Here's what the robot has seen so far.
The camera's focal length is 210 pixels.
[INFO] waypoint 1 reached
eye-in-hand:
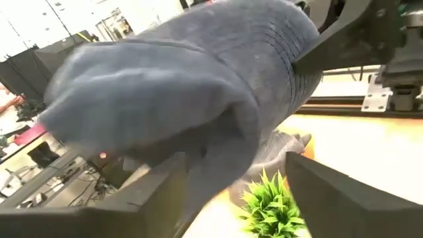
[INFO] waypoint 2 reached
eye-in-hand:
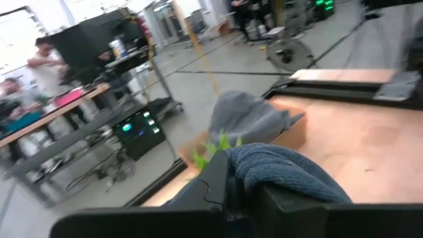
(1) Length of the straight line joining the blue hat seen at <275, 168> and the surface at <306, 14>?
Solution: 5015 mm
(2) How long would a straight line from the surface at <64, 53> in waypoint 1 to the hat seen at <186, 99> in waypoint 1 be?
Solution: 2684 mm
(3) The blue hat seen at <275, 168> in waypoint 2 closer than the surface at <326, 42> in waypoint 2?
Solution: yes
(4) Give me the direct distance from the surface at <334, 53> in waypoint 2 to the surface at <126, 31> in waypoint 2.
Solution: 2661 mm
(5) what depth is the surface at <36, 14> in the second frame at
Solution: 2564 mm
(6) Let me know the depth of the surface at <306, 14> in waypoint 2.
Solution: 4229 mm
